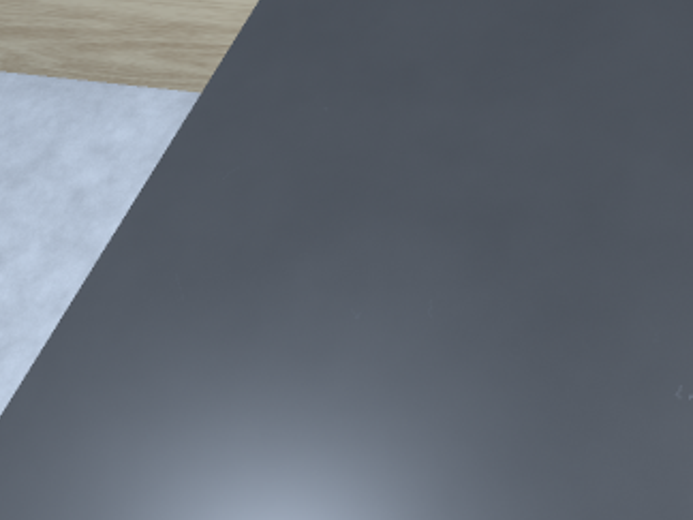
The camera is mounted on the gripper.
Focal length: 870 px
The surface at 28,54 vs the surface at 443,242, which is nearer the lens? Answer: the surface at 443,242
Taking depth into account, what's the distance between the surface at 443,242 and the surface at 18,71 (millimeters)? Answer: ~1772 millimetres
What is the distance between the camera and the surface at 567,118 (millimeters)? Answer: ~308 millimetres
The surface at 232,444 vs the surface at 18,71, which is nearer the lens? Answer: the surface at 232,444
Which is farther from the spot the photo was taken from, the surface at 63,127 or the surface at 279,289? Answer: the surface at 63,127
